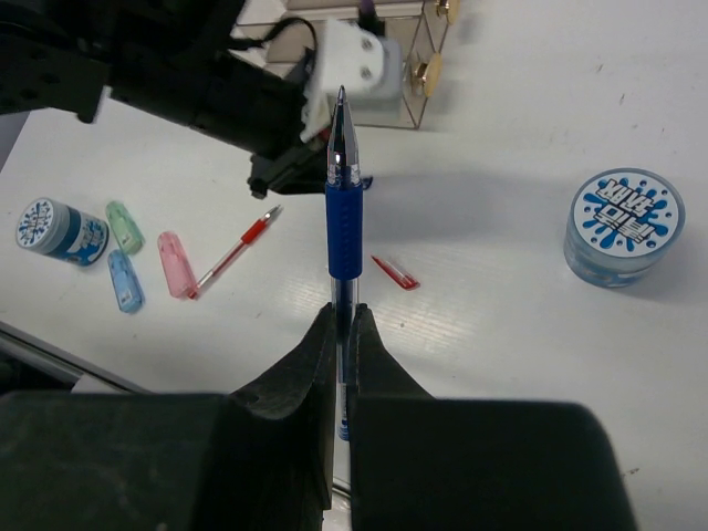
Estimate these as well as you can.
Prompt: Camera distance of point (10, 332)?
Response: 55.8 cm

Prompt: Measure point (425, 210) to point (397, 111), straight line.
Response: 15.4 cm

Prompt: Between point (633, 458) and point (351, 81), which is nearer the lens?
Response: point (351, 81)

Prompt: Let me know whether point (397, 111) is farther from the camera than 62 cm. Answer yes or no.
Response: no

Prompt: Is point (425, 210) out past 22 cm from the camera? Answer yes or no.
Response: yes

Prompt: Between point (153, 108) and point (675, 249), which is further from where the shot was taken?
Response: point (675, 249)

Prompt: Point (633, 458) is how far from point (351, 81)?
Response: 30.6 cm

